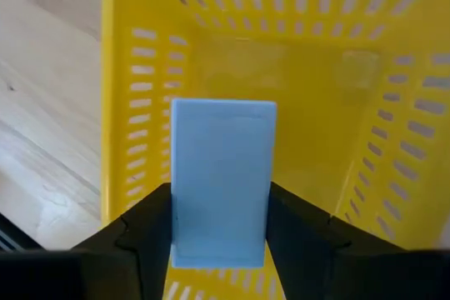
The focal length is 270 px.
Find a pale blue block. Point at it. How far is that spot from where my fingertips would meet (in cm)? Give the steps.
Where the fingertips would meet: pixel (221, 194), depth ≈ 10.9 cm
Pale blue block: pixel (222, 178), depth ≈ 9.0 cm
Forward = object depth − fingertip depth = 9.0 − 10.9 = -1.9 cm
Right of the fingertips ≈ -0.1 cm
Down from the fingertips ≈ -0.8 cm
Total distance = √(forward² + right² + down²) = √((-1.9)² + (-0.1)² + (-0.8)²) = 2.1 cm
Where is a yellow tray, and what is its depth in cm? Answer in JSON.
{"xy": [396, 167], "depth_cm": 9.8}
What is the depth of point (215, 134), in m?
0.088
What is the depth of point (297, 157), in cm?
13.6
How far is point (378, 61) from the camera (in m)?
0.113
